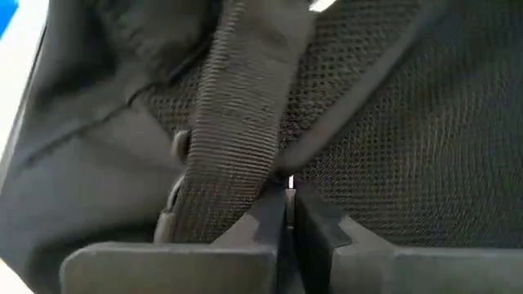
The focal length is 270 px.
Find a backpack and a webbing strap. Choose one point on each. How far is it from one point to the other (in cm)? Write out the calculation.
Backpack: at (265, 146), depth ≈ 10.7 cm
Webbing strap: at (260, 41), depth ≈ 10.1 cm
Gap across the image ≈ 4.0 cm
Depth gap = 10.7 − 10.1 = 0.6 cm
Distance = √(gap across the image² + depth gap²) = √(4.0² + 0.6²) = 4.0 cm
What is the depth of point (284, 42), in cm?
10.6
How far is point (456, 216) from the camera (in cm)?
12.9
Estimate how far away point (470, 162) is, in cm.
12.9
